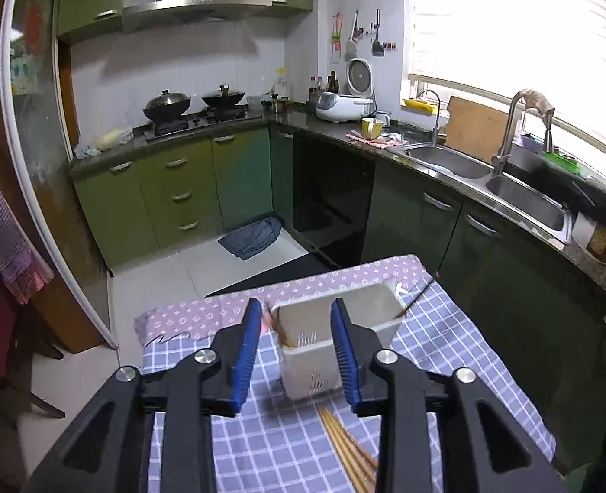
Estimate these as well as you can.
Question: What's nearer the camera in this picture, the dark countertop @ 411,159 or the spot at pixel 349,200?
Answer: That's the dark countertop @ 411,159.

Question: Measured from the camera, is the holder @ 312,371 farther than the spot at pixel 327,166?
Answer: Nope

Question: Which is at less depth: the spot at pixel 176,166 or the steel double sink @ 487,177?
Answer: I'd say the steel double sink @ 487,177.

